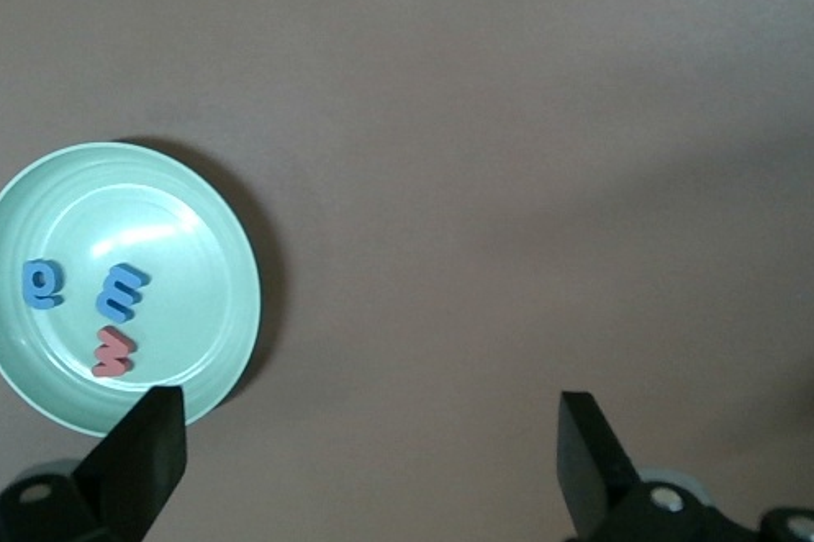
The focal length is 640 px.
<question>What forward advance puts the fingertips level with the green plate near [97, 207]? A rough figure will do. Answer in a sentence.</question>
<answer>That'd be 27 centimetres.</answer>
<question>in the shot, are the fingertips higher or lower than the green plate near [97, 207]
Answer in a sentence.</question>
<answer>The fingertips are lower in the shot.</answer>
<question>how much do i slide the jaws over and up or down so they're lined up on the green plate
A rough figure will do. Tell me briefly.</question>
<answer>Approximately 21 centimetres to the left and 2 centimetres up.</answer>
